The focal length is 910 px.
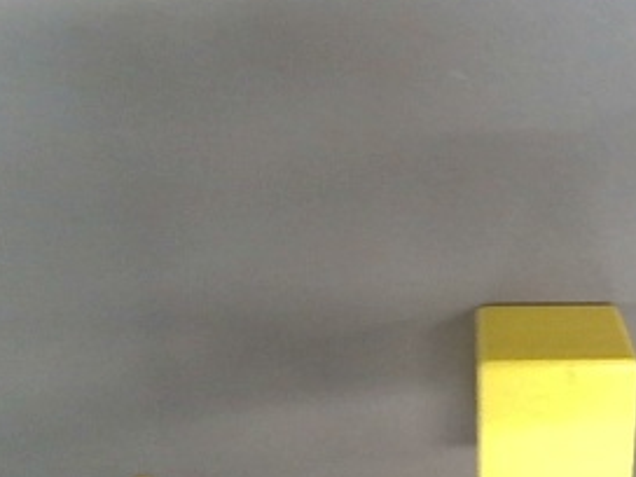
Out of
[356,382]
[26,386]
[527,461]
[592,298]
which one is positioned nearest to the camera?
[527,461]

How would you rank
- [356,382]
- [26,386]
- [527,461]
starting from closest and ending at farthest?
[527,461] → [356,382] → [26,386]

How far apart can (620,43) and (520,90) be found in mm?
35

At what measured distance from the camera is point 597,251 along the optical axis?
30.5 cm

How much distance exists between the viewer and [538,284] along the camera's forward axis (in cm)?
31.2

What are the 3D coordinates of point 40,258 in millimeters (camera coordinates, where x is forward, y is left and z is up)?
(339, 95, -8)

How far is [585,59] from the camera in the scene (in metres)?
0.286

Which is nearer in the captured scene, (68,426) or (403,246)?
(403,246)

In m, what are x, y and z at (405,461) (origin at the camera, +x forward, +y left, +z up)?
(0.341, -0.034, -0.085)

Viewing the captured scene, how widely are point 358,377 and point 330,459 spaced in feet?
0.121

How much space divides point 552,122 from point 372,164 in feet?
0.203

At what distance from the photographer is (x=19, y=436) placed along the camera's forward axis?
0.364 metres

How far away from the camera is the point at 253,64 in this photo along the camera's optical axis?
1.004ft

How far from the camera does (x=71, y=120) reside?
1.056 feet

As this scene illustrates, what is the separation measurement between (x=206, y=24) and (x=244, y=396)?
13.3cm

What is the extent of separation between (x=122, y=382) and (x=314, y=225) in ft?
0.316

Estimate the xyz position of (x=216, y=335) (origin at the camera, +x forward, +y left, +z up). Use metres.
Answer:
(0.338, 0.036, -0.036)

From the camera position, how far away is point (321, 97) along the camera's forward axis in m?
0.305

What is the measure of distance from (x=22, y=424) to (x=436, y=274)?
16.9cm

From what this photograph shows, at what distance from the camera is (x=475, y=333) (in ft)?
1.053

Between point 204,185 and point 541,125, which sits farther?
point 204,185

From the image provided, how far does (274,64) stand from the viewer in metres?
0.305

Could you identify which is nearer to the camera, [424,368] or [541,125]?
[541,125]
